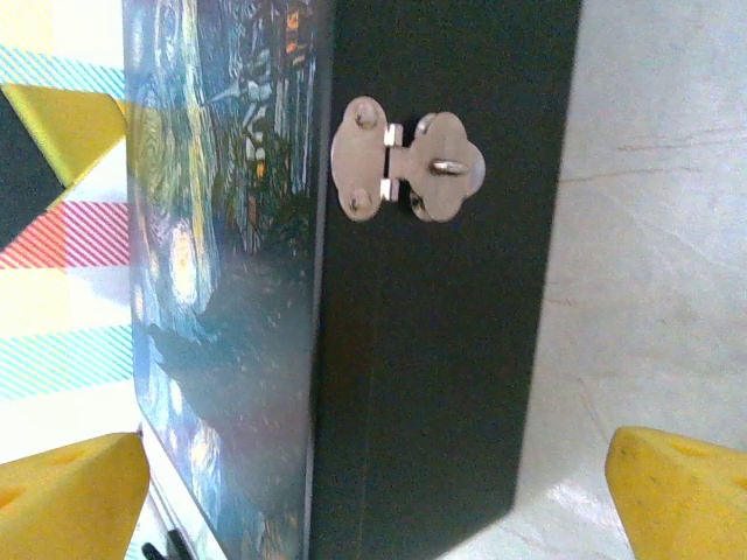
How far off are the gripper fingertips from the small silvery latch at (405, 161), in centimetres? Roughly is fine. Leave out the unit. 6
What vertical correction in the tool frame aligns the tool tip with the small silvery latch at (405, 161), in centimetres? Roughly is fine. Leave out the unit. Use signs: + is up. 5
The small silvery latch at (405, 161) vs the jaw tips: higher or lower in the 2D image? higher
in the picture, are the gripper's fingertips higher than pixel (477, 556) yes
